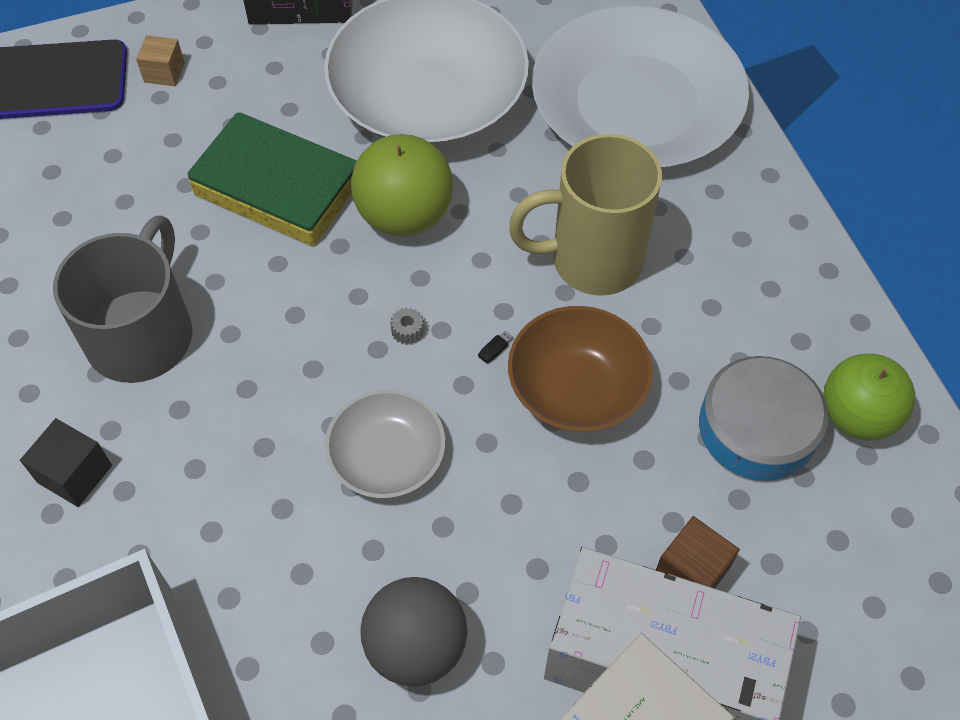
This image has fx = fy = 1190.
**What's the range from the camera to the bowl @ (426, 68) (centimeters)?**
102.2 cm.

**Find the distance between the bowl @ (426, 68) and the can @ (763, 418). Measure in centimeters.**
42.9 cm.

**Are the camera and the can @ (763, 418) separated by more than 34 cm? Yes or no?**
Yes.

